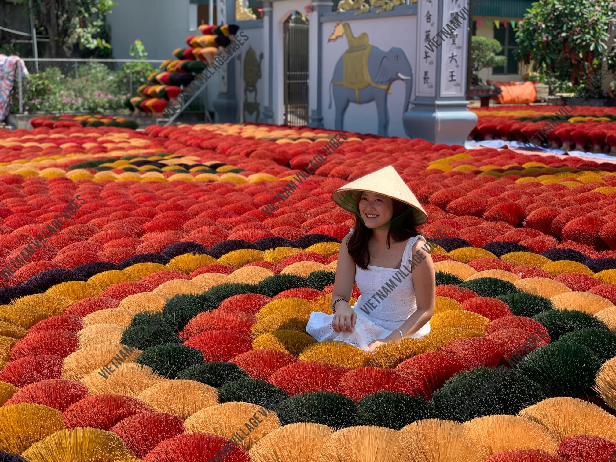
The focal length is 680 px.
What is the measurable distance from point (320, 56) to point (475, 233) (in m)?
6.96

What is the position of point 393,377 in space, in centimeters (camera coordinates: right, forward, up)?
(24, 192, -41)

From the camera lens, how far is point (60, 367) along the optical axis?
2078 mm

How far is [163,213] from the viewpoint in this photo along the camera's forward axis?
4188 mm

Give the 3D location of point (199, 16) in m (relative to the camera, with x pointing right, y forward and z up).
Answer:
(-2.72, 16.98, 5.34)

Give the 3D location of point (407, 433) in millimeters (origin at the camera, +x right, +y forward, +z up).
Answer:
(236, 1618, -481)

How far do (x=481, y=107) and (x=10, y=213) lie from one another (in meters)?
11.6

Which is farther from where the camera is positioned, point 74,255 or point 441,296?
point 74,255

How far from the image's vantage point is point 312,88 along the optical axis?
34.3 ft

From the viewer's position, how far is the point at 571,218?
3816 millimetres

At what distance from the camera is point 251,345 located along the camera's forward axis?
2.24 m

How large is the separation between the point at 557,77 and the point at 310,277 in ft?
47.8

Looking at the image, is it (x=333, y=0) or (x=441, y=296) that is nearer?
(x=441, y=296)

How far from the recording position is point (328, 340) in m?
2.25

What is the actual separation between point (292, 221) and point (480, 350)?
2117 millimetres

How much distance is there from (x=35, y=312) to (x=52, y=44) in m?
14.4

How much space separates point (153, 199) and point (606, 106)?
11871mm

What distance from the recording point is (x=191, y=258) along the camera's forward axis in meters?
3.30

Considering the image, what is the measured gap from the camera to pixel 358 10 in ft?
30.2

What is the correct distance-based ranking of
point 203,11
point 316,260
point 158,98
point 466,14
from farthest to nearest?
point 203,11 → point 158,98 → point 466,14 → point 316,260

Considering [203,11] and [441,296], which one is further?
[203,11]

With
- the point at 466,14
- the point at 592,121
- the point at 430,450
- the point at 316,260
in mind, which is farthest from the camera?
the point at 592,121

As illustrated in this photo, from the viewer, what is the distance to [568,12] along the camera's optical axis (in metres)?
13.7
